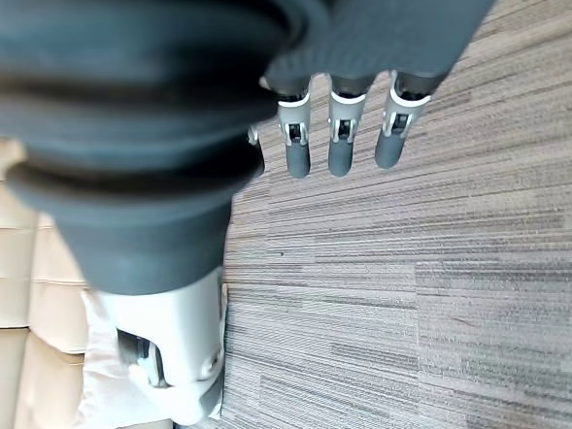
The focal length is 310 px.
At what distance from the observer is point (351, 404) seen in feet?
2.12

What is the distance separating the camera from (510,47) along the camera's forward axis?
577 mm

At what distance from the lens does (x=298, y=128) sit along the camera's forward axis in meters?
0.15

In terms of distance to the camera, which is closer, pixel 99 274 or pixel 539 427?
pixel 99 274

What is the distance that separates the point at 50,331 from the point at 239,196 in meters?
0.69

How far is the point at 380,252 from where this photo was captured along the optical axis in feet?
2.17

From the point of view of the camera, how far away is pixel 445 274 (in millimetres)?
573

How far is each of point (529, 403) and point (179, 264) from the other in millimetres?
635

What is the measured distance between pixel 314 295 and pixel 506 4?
70.1cm

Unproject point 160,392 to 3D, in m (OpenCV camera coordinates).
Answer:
(-0.041, 0.058, 0.096)

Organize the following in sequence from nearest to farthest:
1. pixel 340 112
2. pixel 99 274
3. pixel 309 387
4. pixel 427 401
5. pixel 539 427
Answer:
pixel 99 274, pixel 340 112, pixel 539 427, pixel 427 401, pixel 309 387

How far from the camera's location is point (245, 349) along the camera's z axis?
871mm

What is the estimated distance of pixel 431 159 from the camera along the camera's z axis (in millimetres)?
628

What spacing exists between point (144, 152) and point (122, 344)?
2.36 inches

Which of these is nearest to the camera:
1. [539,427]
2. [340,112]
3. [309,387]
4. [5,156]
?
[340,112]

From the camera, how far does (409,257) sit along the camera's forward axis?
0.62 metres

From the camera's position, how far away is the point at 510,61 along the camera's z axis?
1.878 ft

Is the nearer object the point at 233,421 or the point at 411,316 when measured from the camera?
the point at 411,316

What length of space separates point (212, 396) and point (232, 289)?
2.827 feet

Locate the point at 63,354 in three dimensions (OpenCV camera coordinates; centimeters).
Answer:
(-64.5, 40.8, 85.7)

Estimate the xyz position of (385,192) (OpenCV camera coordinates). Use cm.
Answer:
(22.0, -4.7, 68.1)

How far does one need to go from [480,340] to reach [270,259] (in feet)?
1.71
